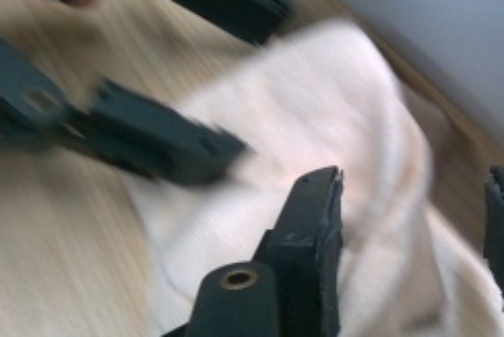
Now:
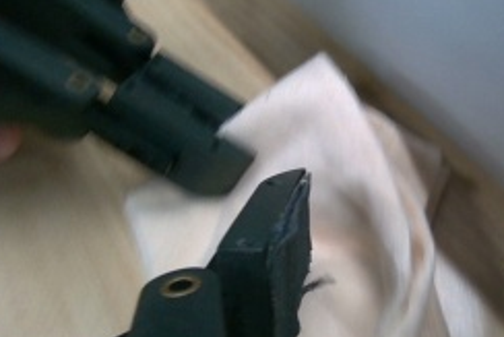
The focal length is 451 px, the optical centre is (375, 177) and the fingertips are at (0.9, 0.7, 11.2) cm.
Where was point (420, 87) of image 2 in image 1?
[426, 50]
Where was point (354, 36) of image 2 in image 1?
[364, 0]
